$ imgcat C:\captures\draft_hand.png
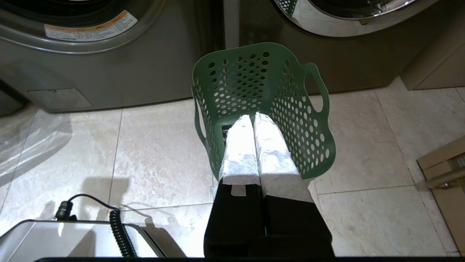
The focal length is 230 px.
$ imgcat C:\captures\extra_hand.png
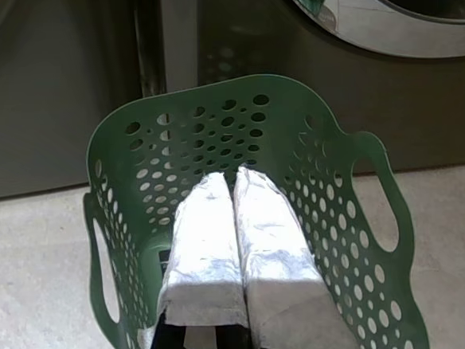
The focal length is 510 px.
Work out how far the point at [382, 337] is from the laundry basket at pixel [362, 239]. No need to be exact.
about 106 millimetres
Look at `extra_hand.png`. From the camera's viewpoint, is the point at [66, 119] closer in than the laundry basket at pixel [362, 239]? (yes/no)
no
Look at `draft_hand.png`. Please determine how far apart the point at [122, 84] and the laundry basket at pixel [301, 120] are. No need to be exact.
about 587 millimetres
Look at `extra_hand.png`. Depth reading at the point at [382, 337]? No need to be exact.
about 528 millimetres
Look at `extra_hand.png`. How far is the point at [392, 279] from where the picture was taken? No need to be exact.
about 501 millimetres
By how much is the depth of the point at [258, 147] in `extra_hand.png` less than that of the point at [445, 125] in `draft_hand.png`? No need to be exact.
190 millimetres
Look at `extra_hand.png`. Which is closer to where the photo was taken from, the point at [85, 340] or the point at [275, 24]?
the point at [275, 24]
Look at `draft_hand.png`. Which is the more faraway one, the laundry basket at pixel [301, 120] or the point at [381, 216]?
the point at [381, 216]
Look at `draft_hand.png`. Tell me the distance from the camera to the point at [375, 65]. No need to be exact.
about 799 millimetres
